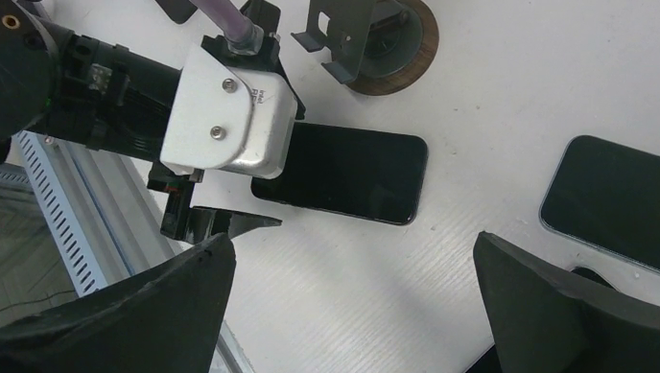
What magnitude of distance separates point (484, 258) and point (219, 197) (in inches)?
11.75

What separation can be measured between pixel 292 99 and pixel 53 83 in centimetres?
9.0

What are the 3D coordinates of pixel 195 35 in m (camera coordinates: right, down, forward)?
(-0.142, -0.159, 0.450)

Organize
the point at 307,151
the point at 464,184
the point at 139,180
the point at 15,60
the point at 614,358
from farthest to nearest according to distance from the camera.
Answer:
the point at 139,180, the point at 307,151, the point at 464,184, the point at 15,60, the point at 614,358

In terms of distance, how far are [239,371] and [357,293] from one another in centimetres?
12.4

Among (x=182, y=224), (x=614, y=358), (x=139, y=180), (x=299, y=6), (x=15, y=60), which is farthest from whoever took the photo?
(x=139, y=180)

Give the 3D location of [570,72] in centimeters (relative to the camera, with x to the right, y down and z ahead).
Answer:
(17.5, -8.3, 28.9)

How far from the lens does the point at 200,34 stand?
0.446 m

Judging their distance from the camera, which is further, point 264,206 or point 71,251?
point 71,251

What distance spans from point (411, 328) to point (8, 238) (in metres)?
1.070

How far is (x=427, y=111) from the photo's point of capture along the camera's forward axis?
1.073ft

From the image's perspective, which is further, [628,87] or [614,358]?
[628,87]

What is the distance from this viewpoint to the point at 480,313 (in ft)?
0.914

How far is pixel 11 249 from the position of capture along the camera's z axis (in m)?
0.988

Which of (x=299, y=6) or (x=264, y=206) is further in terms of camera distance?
(x=299, y=6)

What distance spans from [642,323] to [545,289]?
2.7cm

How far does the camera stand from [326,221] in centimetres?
34.1

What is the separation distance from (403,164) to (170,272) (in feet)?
0.783

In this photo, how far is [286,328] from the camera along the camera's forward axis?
0.335 metres

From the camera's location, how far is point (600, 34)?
28.7 cm

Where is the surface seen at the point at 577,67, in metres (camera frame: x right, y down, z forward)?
(0.180, -0.086, 0.288)

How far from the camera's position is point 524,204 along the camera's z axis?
0.926ft

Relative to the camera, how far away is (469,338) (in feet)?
0.912
